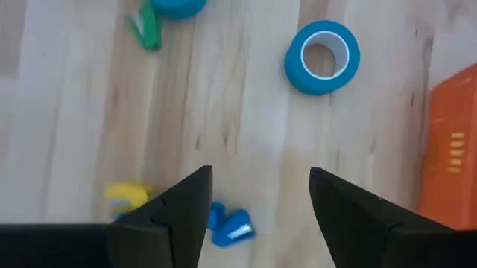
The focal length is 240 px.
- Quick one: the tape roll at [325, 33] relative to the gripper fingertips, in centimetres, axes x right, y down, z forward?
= 6.4, -10.6, 9.8
